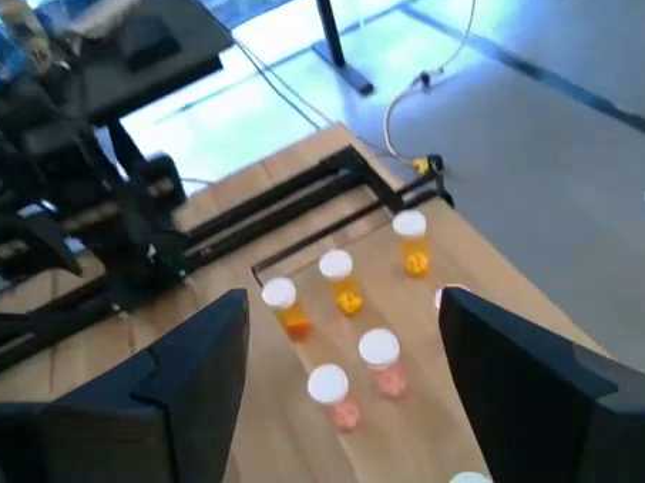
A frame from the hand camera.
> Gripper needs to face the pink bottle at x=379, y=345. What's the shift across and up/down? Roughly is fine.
4 centimetres right; 13 centimetres down
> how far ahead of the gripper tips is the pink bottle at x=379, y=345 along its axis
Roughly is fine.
17 centimetres
